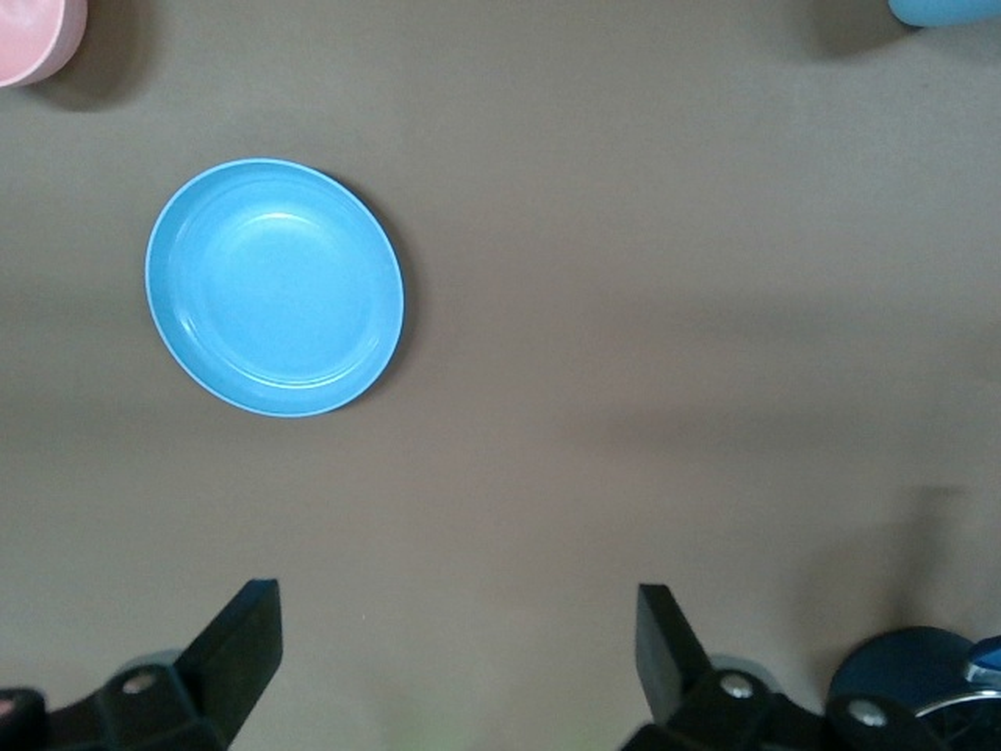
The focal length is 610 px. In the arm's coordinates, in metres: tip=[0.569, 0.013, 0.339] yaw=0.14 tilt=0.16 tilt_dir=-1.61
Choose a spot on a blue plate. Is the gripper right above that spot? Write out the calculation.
Blue plate: at (274, 288)
Spot straight below the gripper: (498, 337)
Offset right in the picture ≈ -0.177 m
Offset up in the picture ≈ 0.041 m
Picture right, in the arm's axes = (cos(yaw), sin(yaw)) = (cos(0.14), sin(0.14)) = (0.990, 0.140)
Picture up, in the arm's axes = (-sin(yaw), cos(yaw)) = (-0.140, 0.990)
Move = offset right × picture right + offset up × picture up = -0.177 × (0.990, 0.140) + 0.041 × (-0.140, 0.990) = (-0.181, 0.016) m
Goal = tip + move = (0.569, 0.013) + (-0.181, 0.016) = (0.388, 0.029) m
Distance to move = √((-0.181)² + 0.016²) = 0.182 m
Lined up (within 0.02 m)? 0.182 ≥ 0.02, so no
